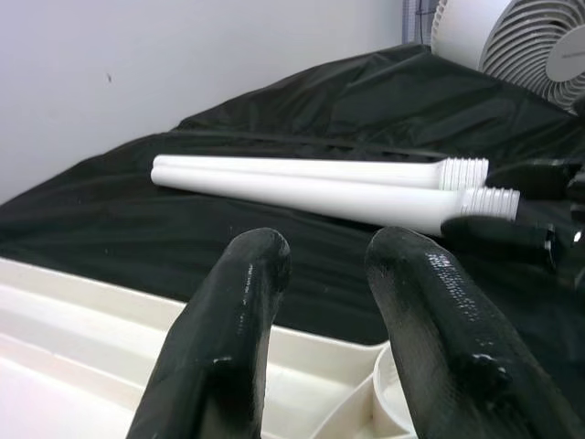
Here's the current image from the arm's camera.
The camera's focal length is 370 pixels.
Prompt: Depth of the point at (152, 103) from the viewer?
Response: Approx. 58.0 cm

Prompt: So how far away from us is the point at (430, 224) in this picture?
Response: Approx. 29.0 cm

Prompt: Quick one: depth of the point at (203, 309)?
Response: Approx. 6.4 cm

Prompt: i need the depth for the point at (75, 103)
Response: Approx. 49.1 cm

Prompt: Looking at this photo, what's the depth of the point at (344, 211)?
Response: Approx. 35.0 cm

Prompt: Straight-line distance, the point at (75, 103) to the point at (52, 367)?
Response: Approx. 37.4 cm

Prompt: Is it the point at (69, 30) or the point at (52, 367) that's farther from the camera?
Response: The point at (69, 30)

